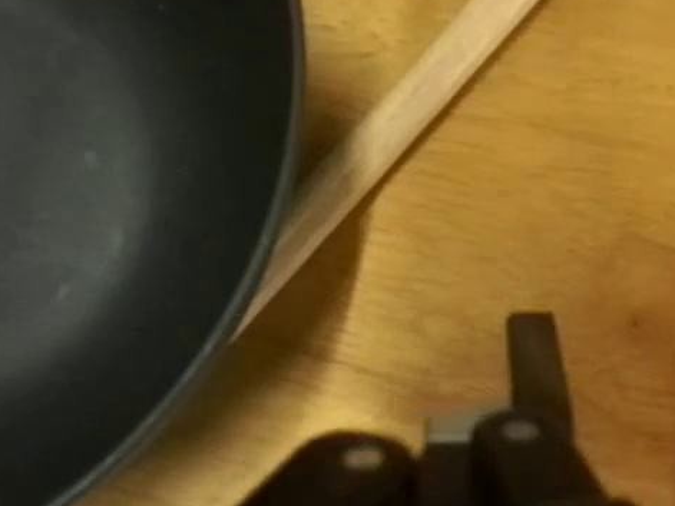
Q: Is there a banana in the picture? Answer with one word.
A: No
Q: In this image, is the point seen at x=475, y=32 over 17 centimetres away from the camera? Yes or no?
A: yes
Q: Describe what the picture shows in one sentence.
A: A dark, round pan or bowl sits on a wooden surface with a light wooden stick partly under its edge, and dark gripper parts show at the bottom.
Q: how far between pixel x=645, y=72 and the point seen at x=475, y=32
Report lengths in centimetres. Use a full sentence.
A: The distance separating pixel x=645, y=72 and the point seen at x=475, y=32 is roughly 4.4 centimetres.
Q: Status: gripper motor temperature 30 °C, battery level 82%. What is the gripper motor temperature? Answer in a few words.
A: 30 °C
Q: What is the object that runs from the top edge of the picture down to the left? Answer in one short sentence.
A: It is a light wooden stick, or the handle of a wooden utensil.
